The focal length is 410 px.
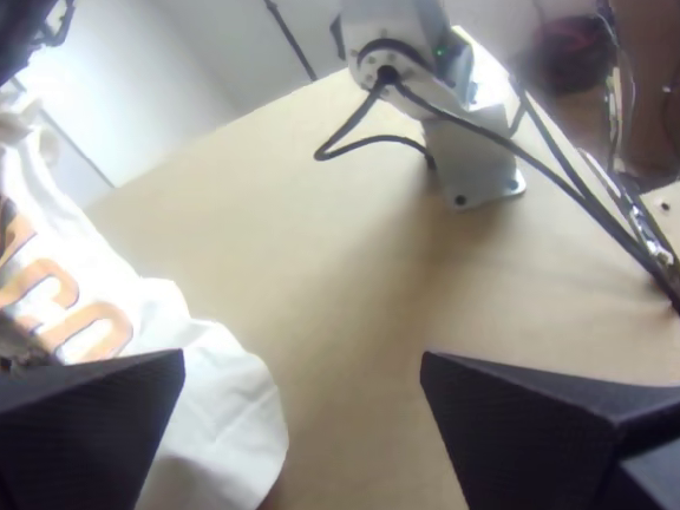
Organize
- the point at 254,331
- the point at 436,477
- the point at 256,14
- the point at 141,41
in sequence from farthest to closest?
1. the point at 256,14
2. the point at 141,41
3. the point at 254,331
4. the point at 436,477

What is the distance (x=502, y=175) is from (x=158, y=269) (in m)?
0.331

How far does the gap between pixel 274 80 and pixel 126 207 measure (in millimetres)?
1443

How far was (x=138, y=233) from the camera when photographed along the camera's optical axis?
0.462 metres

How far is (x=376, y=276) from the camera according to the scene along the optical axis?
0.270m

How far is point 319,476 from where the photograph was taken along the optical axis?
7.81 inches

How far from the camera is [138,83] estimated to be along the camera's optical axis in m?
1.198

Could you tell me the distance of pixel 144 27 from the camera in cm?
129.8

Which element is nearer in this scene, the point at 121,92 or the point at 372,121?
the point at 372,121

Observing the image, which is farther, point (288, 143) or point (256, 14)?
point (256, 14)

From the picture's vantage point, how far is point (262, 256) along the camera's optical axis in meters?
0.331

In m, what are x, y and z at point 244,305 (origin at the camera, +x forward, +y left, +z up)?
(0.304, 0.072, -0.039)

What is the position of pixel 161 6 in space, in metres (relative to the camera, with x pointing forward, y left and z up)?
(1.419, 0.756, 1.102)

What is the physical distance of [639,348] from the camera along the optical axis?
0.166 meters

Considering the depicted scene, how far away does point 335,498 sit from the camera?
187 millimetres

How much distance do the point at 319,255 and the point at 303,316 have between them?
5.3 centimetres

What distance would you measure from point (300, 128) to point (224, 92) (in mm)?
1567
